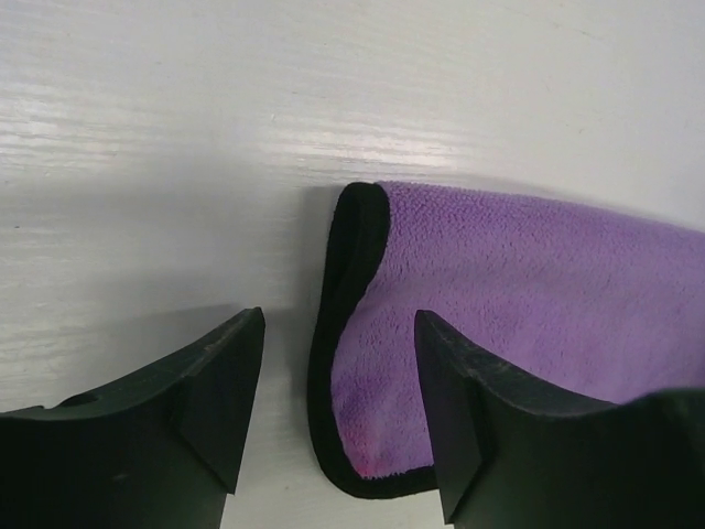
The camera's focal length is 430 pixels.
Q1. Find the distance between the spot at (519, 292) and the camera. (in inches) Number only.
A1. 7.5

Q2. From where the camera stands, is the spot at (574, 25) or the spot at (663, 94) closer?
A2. spot at (574, 25)

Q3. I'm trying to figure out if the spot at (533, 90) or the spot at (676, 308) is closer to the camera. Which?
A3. spot at (533, 90)

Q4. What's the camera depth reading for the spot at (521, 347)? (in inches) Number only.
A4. 8.0

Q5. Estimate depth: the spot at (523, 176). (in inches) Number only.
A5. 7.8

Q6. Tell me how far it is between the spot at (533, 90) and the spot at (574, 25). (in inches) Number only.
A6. 1.5

